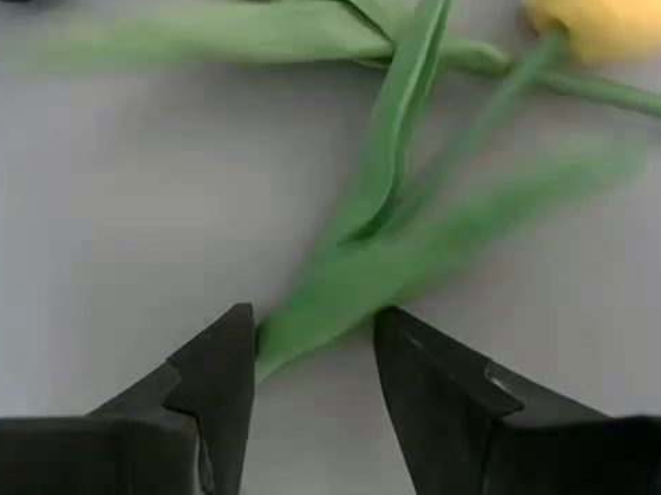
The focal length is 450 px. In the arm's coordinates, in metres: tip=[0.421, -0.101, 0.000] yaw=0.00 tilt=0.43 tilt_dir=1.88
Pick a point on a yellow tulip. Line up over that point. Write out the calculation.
Yellow tulip: at (622, 28)
Where the gripper would land: (316, 328)
Gap right in the picture ≈ 0.066 m
Gap up in the picture ≈ 0.065 m
Picture right, in the arm's axes = (cos(yaw), sin(yaw)) = (cos(0.00), sin(0.00)) = (1.000, 0.000)
Picture up, in the arm's axes = (-sin(yaw), cos(yaw)) = (0.000, 1.000)
Move = gap right × picture right + gap up × picture up = 0.066 × (1.000, 0.000) + 0.065 × (0.000, 1.000) = (0.066, 0.065) m
Target = tip + move = (0.421, -0.101) + (0.066, 0.065) = (0.487, -0.036) m
Length of the move = √(0.066² + 0.065²) = 0.093 m
Lined up already (within 0.02 m)? 0.093 ≥ 0.02, so no
